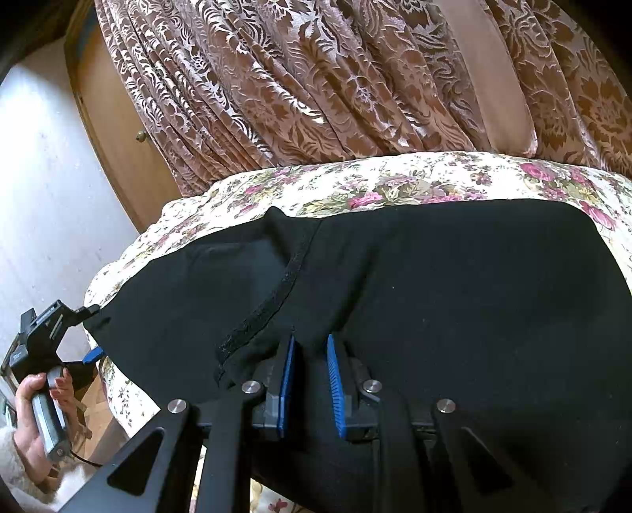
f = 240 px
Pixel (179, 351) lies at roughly 19.2 cm from the camera.
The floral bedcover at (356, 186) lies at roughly 35.7 cm from the camera.
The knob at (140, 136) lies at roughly 74.1 cm from the camera.
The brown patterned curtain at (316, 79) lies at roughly 39.0 cm from the camera.
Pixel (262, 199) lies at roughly 48.4 cm from the camera.
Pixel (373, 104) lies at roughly 40.4 cm from the camera.
